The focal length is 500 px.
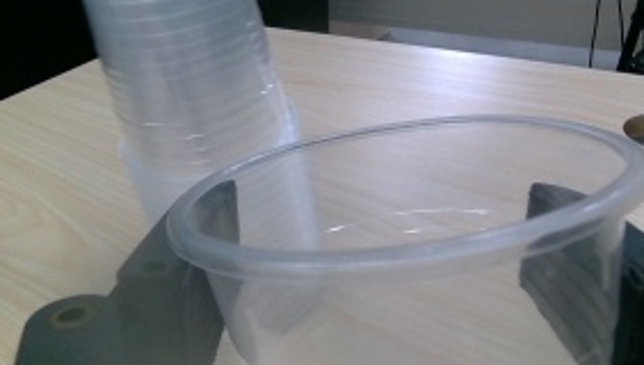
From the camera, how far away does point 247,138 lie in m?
0.173

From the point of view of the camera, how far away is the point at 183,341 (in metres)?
0.076

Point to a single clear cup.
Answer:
(414, 256)

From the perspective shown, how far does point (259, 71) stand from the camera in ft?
0.565

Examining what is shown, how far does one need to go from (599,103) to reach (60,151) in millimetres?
410

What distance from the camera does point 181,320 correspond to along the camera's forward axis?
0.075 m

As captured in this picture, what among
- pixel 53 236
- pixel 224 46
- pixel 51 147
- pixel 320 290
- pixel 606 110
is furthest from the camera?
pixel 51 147

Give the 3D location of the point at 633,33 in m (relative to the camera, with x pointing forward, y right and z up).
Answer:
(0.961, 0.618, 0.297)

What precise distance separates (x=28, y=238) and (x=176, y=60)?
21.7 cm

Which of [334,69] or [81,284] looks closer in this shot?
[81,284]

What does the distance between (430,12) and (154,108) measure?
1.553 meters

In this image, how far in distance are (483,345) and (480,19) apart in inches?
62.19

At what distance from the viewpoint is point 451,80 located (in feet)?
1.340

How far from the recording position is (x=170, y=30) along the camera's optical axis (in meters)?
0.150

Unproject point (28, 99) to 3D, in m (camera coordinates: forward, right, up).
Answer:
(0.495, -0.288, 0.082)

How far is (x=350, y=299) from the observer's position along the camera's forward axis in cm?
6.2

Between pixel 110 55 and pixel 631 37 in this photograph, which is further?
pixel 631 37

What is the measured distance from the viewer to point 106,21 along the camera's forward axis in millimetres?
154
